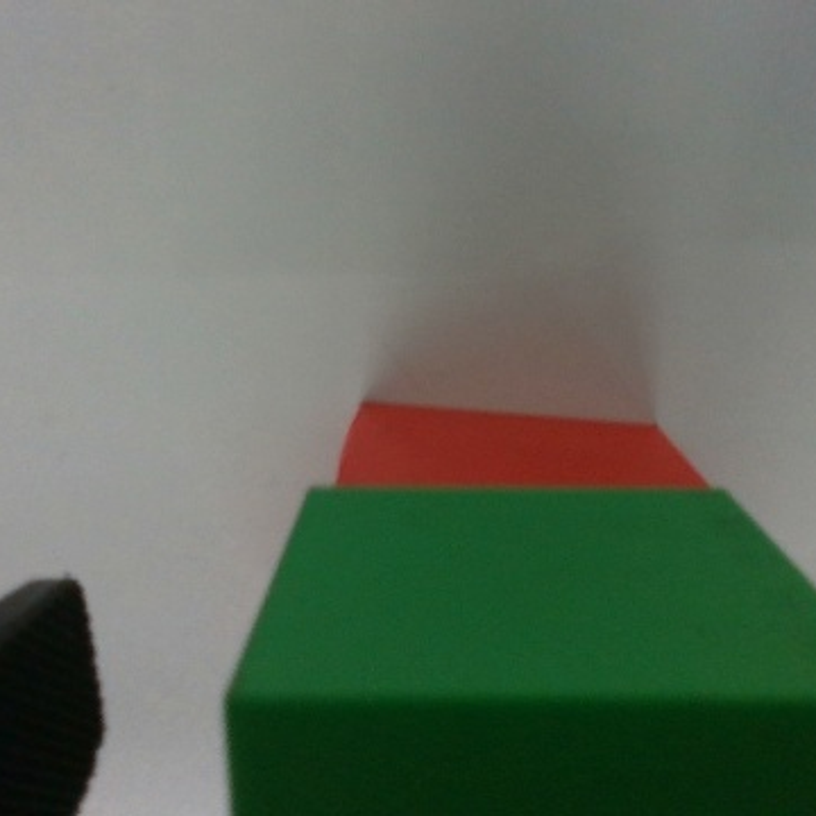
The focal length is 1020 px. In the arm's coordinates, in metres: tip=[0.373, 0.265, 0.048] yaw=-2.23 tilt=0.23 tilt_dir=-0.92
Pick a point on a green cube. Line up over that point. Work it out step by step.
Green cube: at (570, 658)
Where the gripper would land: (467, 565)
Gap right in the image: about 0.002 m
Gap up in the image: about 0.018 m (as if seen from straight overhead; perspective puts the point's pixel below the landing spot)
Image right, in the arm's axes = (cos(yaw), sin(yaw)) = (cos(-2.23), sin(-2.23)) = (-0.612, -0.790)
Image up, in the arm's axes = (-sin(yaw), cos(yaw)) = (0.790, -0.612)
Move = gap right * image right + gap up * image up = 0.002 * (-0.612, -0.790) + 0.018 * (0.790, -0.612) = (0.013, -0.013) m
Goal = tip + move = (0.373, 0.265) + (0.013, -0.013) = (0.386, 0.252) m
Length of the move = sqrt(0.013^2 + (-0.013)^2) = 0.018 m
Lined up before moving (within 0.02 m)? 0.018 < 0.02, so yes
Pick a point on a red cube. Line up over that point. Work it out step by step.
Red cube: at (517, 445)
Where the gripper would land: (467, 565)
Gap right in the image: about 0.007 m
Gap up in the image: about 0.022 m
Image right, in the arm's axes = (cos(yaw), sin(yaw)) = (cos(-2.23), sin(-2.23)) = (-0.612, -0.790)
Image up, in the arm's axes = (-sin(yaw), cos(yaw)) = (0.790, -0.612)
Move = gap right * image right + gap up * image up = 0.007 * (-0.612, -0.790) + 0.022 * (0.790, -0.612) = (0.013, -0.019) m
Goal = tip + move = (0.373, 0.265) + (0.013, -0.019) = (0.386, 0.246) m
Length of the move = sqrt(0.013^2 + (-0.019)^2) = 0.023 m
Lined up before moving (within 0.02 m)? 0.023 >= 0.02, so no
